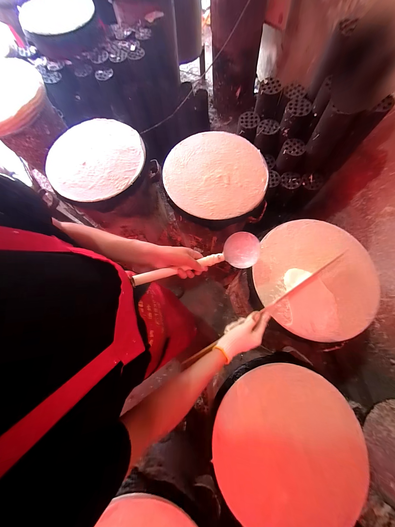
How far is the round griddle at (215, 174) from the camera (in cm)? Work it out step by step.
Edges: (162, 178), (268, 178)
True size ~ 39.2 cm
Apparent size = 268 - 162 = 106 px
Focal length ~ 180 px
Distance from the camera = focal length * true size / apparent size = 180 * 39.2 / 106 = 66.6 cm
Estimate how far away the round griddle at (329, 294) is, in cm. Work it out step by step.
Edges: (252, 281), (379, 281)
True size ~ 38.1 cm
Apparent size = 379 - 252 = 127 px
Distance from the camera = focal length * true size / apparent size = 180 * 38.1 / 127 = 54.0 cm
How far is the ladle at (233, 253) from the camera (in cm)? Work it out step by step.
Edges: (132, 276), (259, 255)
True size ~ 30.6 cm
Apparent size = sqrt((259 - 132)**2 + (276 - 255)**2) = 129 px
Distance from the camera = focal length * true size / apparent size = 180 * 30.6 / 129 = 42.7 cm
